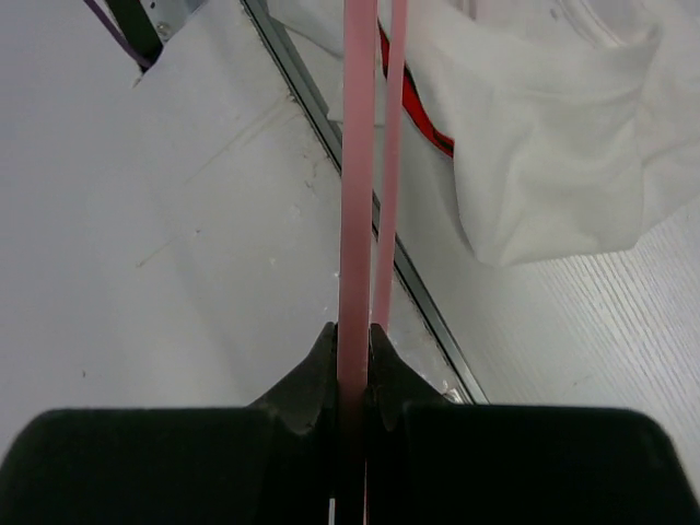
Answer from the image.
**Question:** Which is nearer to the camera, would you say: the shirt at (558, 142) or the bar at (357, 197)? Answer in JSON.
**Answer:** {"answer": "bar"}

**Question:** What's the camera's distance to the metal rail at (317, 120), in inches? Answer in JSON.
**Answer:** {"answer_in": 14}

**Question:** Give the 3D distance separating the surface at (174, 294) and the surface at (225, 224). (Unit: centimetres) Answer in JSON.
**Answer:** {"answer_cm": 9}

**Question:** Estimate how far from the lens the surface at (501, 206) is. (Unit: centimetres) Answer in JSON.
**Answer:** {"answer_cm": 29}

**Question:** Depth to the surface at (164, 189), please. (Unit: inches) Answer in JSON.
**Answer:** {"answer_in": 17}

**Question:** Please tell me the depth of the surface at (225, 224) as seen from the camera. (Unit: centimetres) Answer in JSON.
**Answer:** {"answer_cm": 40}

